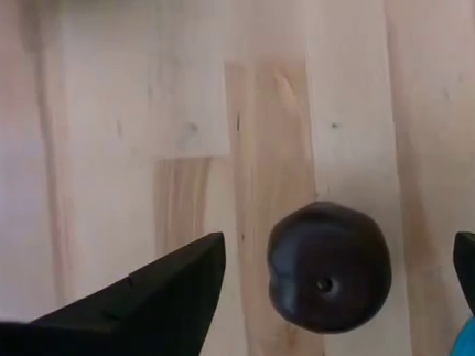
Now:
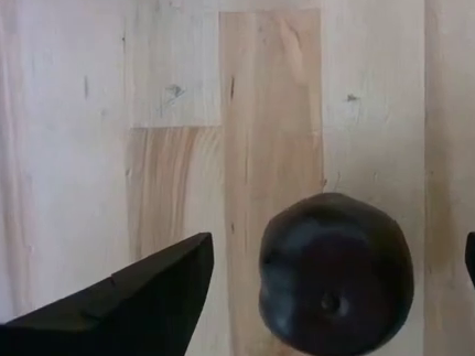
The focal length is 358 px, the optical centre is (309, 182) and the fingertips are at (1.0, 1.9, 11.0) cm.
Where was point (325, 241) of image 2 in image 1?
[319, 238]
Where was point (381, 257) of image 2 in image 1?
[364, 248]
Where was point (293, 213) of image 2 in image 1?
[292, 218]
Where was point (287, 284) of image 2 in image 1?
[290, 273]
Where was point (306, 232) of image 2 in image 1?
[304, 231]
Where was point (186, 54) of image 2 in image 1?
[200, 98]
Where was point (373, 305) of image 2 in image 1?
[357, 284]
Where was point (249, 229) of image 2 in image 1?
[257, 237]
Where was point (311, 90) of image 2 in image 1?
[302, 122]
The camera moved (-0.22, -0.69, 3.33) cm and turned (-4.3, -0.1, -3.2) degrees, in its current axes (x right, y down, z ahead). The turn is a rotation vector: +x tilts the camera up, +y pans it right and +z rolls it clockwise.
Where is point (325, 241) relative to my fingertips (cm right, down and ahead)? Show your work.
Match in image 1: (319, 238)
Lens distortion: small
Without the rotation = (319, 238) rotated by (4.3, 0.1, 3.2) degrees = (317, 211)
Parallax in y = 211 - 241 = -30 px
Pixels from centre = 211 - 182 = 29 px
Depth = (focal length · move down - pixels from centre · move ahead) / parallax = (358 · (-0.69) - 29 · 3.33) / (-30) = (-247.02 - 96.57) / (-30) = -343.59 / (-30) = 11.5 cm
Right of the camera = (x - centre x) · depth / focal length = (325 - 309) · 11.5 / 358 = 0.5 cm
Down from the camera = (y - centre y) · depth / focal length = (241 - 182) · 11.5 / 358 = 1.9 cm
Offset = (right, down, depth) - fingertips = (0.5, 1.9, 11.5) - (1.0, 1.9, 11.0) = (-0.5, 0.0, 0.5) cm
Would the fingertips close on that exact spot? maybe
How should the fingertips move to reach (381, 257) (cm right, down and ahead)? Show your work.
Match in image 1: (364, 248)
Lens distortion: small
Without the rotation = (364, 248) rotated by (4.3, 0.1, 3.2) degrees = (361, 224)
Parallax in y = 224 - 257 = -33 px
Pixels from centre = 224 - 182 = 42 px
Depth = (focal length · move down - pixels from centre · move ahead) / parallax = (358 · (-0.69) - 42 · 3.33) / (-33) = (-247.02 - 139.86) / (-33) = -386.88 / (-33) = 11.7 cm
Right of the camera = (x - centre x) · depth / focal length = (381 - 309) · 11.7 / 358 = 2.4 cm
Down from the camera = (y - centre y) · depth / focal length = (257 - 182) · 11.7 / 358 = 2.5 cm
Offset = (right, down, depth) - fingertips = (2.4, 2.5, 11.7) - (1.0, 1.9, 11.0) = (1.4, 0.6, 0.7) cm
Would the fingertips close on that exact spot? maybe
